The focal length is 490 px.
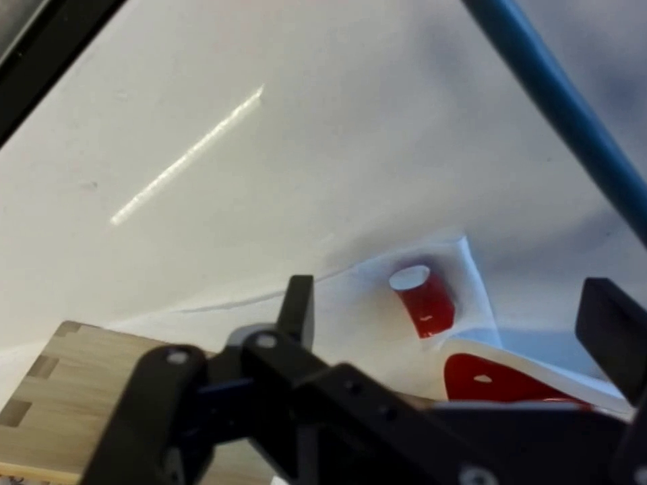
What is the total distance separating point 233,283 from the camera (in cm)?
19.6

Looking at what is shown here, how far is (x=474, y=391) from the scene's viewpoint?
20.7 cm

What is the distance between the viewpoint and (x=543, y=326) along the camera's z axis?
0.200m

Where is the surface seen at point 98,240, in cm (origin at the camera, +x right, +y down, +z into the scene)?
(-8.2, -0.1, 18.7)

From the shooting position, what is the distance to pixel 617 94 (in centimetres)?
14.0

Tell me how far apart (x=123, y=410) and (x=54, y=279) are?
0.127 meters

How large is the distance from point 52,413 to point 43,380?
0.015 metres

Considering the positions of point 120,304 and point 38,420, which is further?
point 120,304

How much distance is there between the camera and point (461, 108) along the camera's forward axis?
0.146 metres

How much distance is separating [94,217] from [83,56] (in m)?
0.057

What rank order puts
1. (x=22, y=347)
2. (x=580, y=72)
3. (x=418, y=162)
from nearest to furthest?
(x=580, y=72) → (x=418, y=162) → (x=22, y=347)

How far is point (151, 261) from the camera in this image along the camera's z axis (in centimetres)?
19.2

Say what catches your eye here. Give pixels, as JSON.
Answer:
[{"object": "blue cable", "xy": [617, 168]}]

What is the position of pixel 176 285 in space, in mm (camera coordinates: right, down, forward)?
(-57, 17, 198)

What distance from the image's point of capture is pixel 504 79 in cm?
14.0

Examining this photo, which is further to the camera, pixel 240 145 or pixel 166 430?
pixel 240 145

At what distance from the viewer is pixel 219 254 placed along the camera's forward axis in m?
0.188

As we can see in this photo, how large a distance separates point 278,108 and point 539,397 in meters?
0.153
